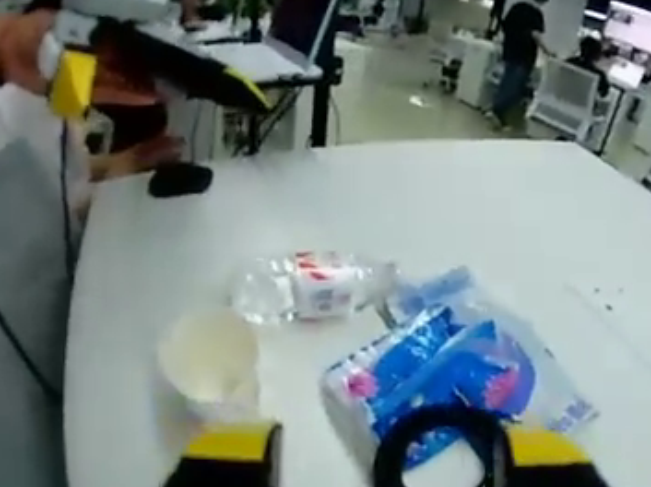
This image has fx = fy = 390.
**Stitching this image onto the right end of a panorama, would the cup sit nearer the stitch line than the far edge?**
yes

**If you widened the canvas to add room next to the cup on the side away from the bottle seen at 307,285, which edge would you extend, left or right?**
left

